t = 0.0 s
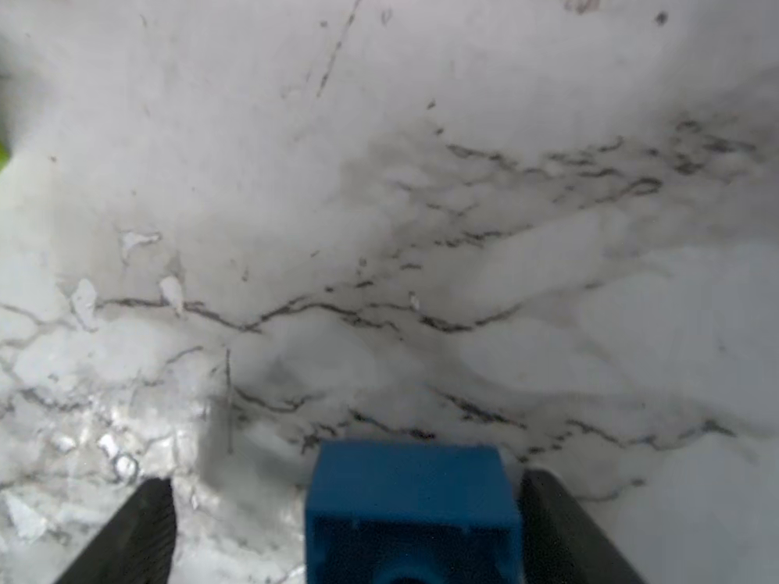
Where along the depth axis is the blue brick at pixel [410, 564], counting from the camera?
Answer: 8 cm
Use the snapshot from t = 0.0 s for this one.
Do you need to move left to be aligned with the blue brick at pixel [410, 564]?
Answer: no
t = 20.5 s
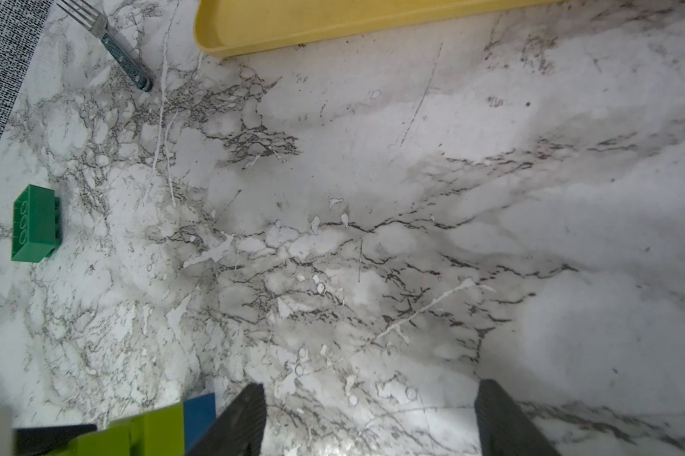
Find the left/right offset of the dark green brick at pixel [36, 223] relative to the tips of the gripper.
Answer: 32 cm to the left
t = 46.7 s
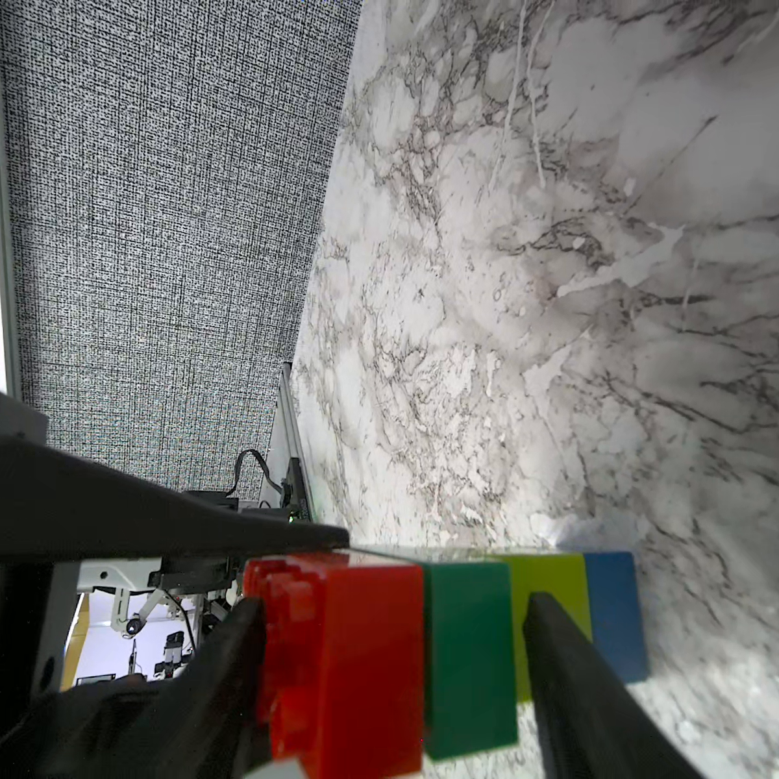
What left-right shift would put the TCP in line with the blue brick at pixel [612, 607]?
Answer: 6 cm to the right
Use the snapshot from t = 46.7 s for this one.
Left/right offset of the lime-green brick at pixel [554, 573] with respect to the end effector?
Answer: 4 cm to the right
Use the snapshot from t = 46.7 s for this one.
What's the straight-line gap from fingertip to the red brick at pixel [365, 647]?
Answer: 2 cm
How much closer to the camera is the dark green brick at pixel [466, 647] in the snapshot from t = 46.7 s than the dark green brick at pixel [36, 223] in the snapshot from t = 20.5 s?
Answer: 21 cm
